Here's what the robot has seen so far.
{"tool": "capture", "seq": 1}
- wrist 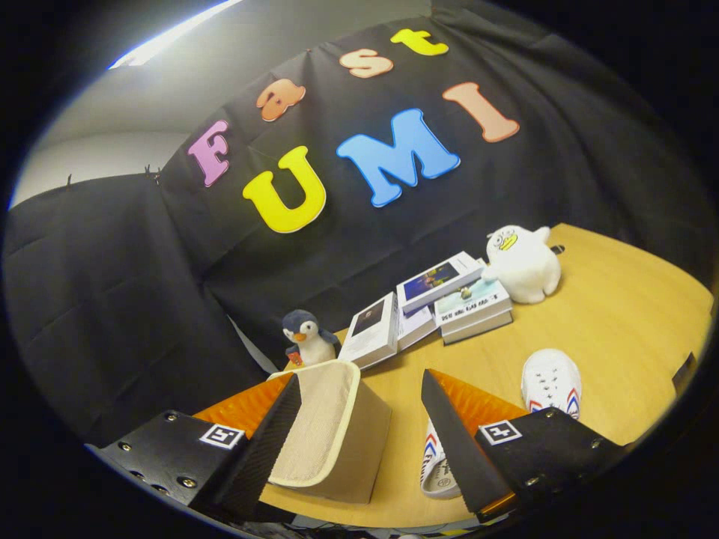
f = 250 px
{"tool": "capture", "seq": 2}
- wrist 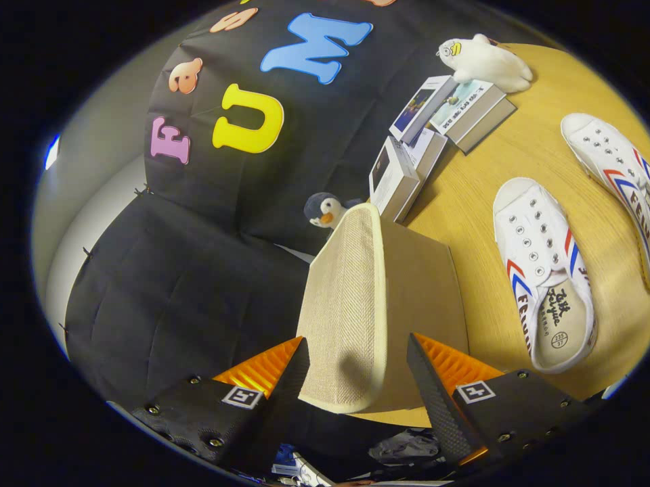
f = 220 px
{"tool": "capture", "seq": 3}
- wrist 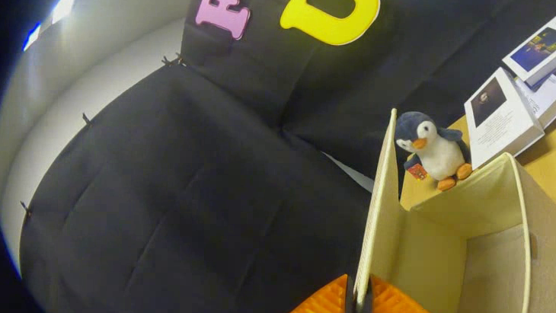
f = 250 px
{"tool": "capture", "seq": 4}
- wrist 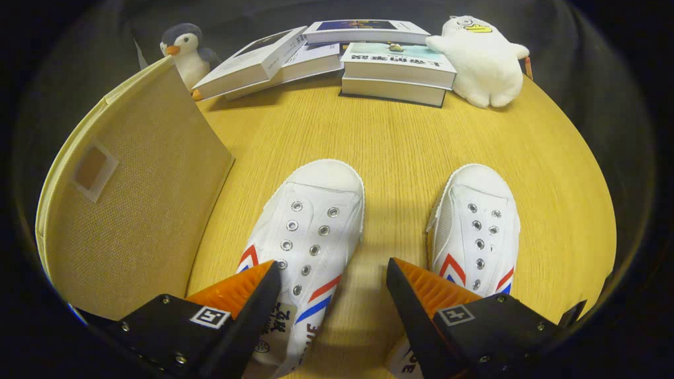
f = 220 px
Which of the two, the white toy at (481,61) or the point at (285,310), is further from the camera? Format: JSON {"answer": "white toy at (481,61)"}
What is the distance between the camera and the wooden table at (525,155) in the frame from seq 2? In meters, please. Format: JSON {"answer_m": 0.196}
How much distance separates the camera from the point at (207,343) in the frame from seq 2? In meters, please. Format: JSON {"answer_m": 0.736}
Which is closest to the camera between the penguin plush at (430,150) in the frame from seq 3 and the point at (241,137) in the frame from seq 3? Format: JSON {"answer": "penguin plush at (430,150) in the frame from seq 3"}
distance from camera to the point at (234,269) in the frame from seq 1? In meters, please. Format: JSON {"answer_m": 1.053}
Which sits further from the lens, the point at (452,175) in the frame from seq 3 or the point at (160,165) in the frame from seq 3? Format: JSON {"answer": "point at (160,165) in the frame from seq 3"}
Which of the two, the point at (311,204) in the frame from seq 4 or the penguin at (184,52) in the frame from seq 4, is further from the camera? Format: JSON {"answer": "penguin at (184,52) in the frame from seq 4"}
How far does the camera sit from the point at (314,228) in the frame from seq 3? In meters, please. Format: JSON {"answer_m": 0.940}
